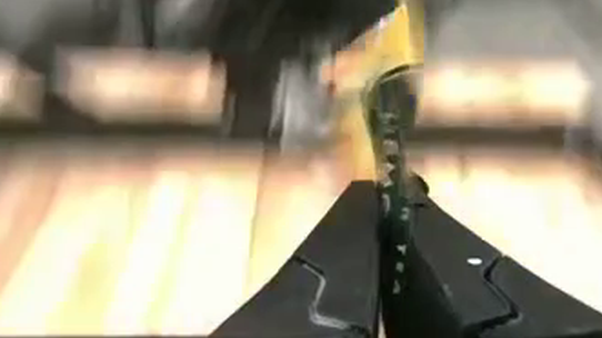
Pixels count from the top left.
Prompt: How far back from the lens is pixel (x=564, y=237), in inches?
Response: Roughly 21 in from the viewpoint.

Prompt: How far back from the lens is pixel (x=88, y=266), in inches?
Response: Roughly 20 in from the viewpoint.

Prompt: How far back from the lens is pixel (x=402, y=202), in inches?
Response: Roughly 4 in from the viewpoint.

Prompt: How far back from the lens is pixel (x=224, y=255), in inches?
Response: Roughly 20 in from the viewpoint.

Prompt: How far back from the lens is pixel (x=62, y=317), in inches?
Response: Roughly 18 in from the viewpoint.

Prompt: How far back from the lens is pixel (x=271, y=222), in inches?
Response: Roughly 22 in from the viewpoint.

